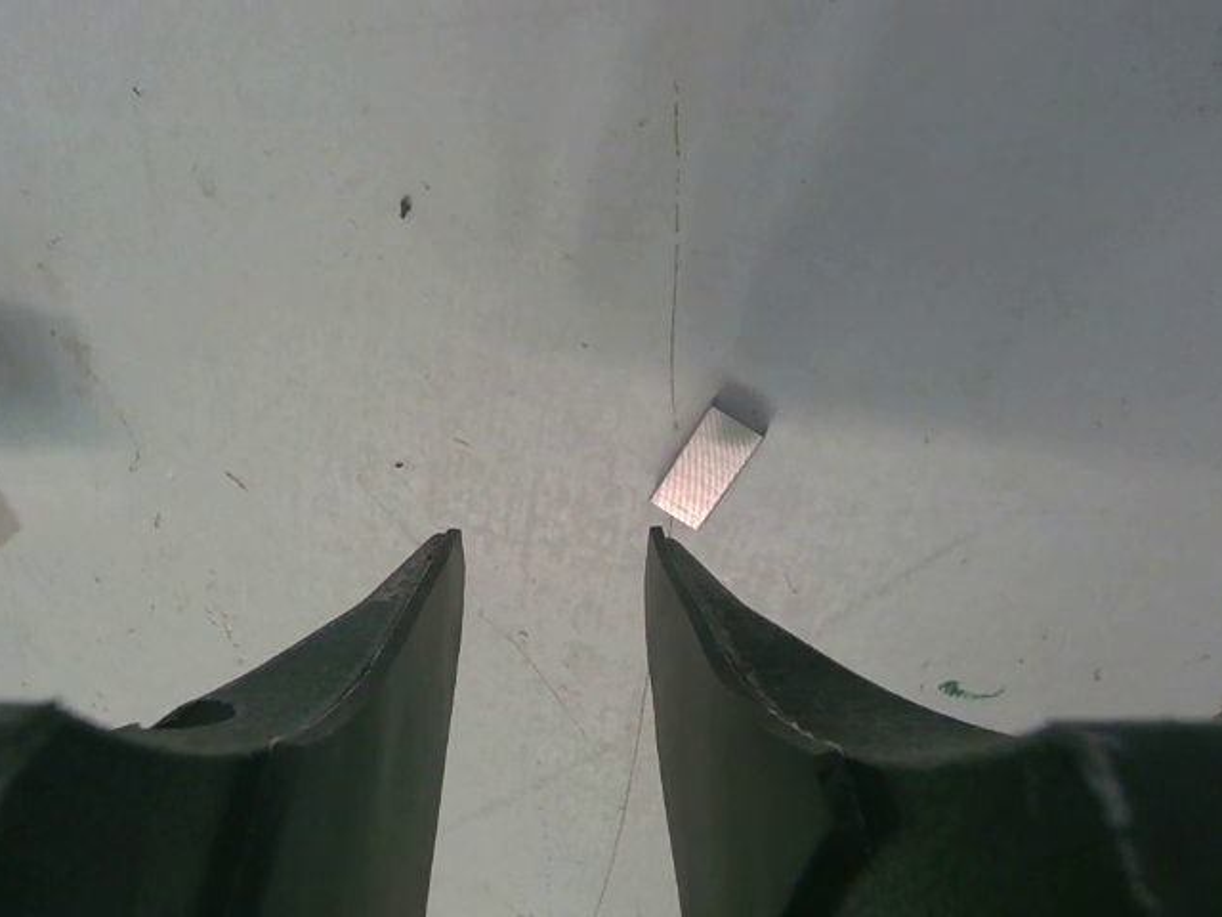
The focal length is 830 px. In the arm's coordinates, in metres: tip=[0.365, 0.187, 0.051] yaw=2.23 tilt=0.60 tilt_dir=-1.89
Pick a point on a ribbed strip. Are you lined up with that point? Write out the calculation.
Ribbed strip: pixel (709, 469)
Where the gripper would land if lowered straight down: (616, 470)
Error right in the image ≈ 0.021 m
Error up in the image ≈ 0.005 m
Image right, in the arm's axes = (cos(yaw), sin(yaw)) = (cos(2.23), sin(2.23)) = (-0.612, 0.790)
Image up, in the arm's axes = (-sin(yaw), cos(yaw)) = (-0.790, -0.612)
Move = error right * image right + error up * image up = 0.021 * (-0.612, 0.790) + 0.005 * (-0.790, -0.612) = (-0.017, 0.014) m
Target = tip + move = (0.365, 0.187) + (-0.017, 0.014) = (0.348, 0.201) m
Distance to move = sqrt((-0.017)^2 + 0.014^2) = 0.022 m
Lined up (within 0.02 m)? 0.022 >= 0.02, so no
